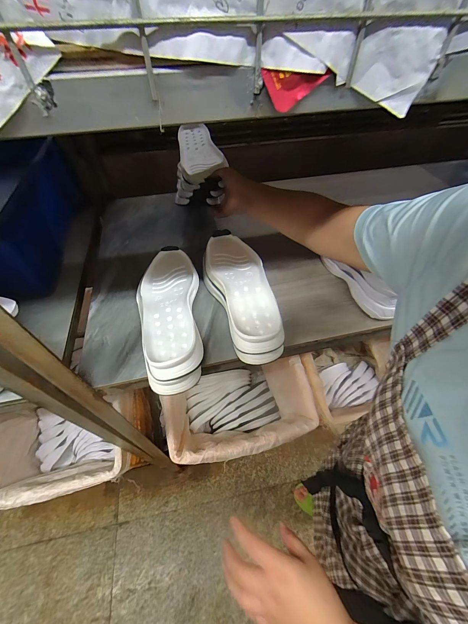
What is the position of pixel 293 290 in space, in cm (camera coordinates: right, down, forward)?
(13.0, -4.8, 56.1)

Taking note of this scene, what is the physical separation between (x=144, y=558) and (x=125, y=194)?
4.435ft

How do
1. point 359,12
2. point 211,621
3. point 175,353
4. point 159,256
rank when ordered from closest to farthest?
1. point 359,12
2. point 175,353
3. point 159,256
4. point 211,621

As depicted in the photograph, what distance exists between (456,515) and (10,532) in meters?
1.566

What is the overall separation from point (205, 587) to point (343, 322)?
115.0 cm

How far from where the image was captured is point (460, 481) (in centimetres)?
19.4

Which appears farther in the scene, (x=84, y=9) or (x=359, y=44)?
(x=359, y=44)

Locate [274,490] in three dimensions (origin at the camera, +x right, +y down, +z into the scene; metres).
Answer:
(0.178, 0.789, 1.138)

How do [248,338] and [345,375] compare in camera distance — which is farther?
[345,375]

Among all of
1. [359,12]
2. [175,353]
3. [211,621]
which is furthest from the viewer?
[211,621]

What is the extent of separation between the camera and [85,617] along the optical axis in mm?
904

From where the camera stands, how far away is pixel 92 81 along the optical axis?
15.4 centimetres

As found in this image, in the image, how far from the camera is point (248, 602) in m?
0.290

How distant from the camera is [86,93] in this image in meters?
0.158

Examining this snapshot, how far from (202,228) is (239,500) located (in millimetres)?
1126

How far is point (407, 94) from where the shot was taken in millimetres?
191

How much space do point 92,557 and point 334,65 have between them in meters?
1.528

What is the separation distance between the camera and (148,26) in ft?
0.452

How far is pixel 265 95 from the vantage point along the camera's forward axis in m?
0.178

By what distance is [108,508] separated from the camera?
43.32 inches

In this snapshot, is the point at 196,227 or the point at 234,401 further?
the point at 234,401

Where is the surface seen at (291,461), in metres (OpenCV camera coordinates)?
(0.270, 0.697, 1.200)

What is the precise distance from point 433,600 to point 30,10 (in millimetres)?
432
